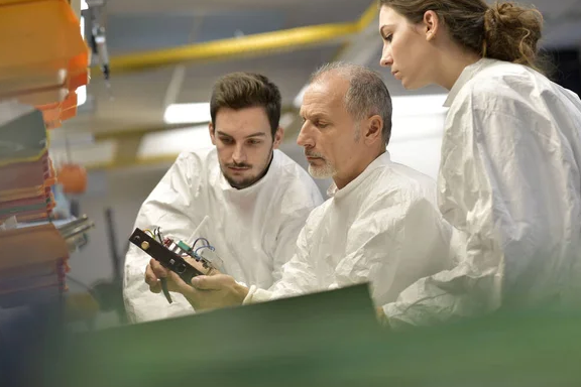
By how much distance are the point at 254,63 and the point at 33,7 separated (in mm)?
4964

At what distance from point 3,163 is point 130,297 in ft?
4.09

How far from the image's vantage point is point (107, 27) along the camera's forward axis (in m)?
5.26

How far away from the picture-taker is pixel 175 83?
6.35 metres

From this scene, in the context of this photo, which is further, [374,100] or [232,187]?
[232,187]

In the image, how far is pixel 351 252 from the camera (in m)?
1.55

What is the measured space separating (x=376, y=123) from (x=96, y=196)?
580 cm

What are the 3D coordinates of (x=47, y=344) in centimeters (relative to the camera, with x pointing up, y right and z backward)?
(-6, -9, -26)

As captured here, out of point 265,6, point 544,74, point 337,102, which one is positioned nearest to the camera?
point 544,74

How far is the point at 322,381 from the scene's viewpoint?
0.25m

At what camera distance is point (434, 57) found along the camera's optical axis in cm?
154

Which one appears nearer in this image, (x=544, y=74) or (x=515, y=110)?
(x=515, y=110)

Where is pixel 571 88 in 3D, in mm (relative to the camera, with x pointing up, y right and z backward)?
(1013, 2698, -6760)

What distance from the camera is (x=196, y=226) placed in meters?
2.20

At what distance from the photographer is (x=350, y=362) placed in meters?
0.26

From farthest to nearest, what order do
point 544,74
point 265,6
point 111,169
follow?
1. point 111,169
2. point 265,6
3. point 544,74

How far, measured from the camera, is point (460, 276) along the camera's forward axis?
4.22 ft

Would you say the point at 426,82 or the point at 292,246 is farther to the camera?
the point at 292,246

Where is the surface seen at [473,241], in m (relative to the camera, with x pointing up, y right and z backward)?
(-0.09, 0.32, -1.25)

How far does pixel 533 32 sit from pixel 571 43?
5.77 metres

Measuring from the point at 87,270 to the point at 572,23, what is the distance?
4638mm

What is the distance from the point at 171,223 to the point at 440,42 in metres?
1.00

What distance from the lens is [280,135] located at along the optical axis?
7.57ft
